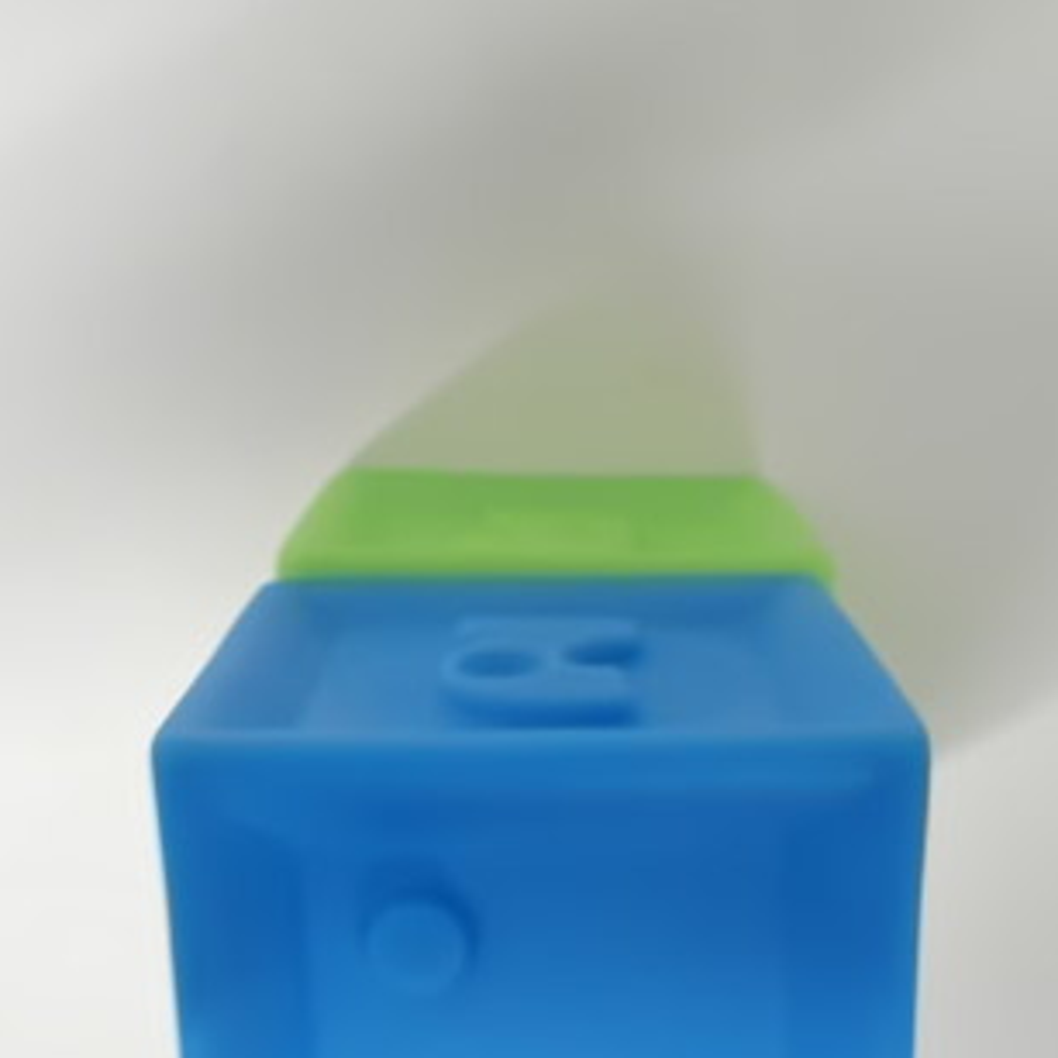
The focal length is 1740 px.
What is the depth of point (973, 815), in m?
0.231
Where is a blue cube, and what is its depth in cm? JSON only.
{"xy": [546, 863], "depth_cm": 12.4}
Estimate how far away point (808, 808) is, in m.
0.121
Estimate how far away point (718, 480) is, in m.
0.216
